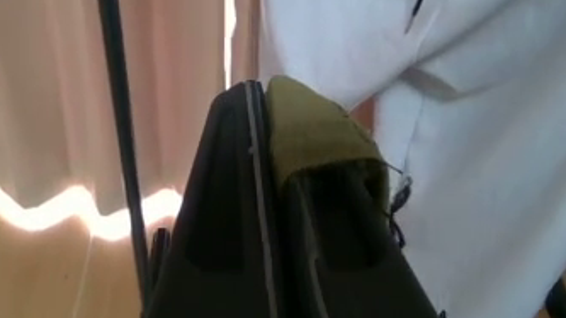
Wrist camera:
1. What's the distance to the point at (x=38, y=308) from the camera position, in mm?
1000 mm
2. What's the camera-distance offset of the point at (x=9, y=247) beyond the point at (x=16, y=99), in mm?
151 mm
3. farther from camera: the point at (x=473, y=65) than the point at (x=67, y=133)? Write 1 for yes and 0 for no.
0
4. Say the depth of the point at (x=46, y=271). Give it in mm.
1056 mm
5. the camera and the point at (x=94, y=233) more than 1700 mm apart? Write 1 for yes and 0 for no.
0
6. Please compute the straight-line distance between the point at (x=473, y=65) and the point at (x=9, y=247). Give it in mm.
953 mm
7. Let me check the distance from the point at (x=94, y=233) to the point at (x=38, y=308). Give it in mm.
188 mm
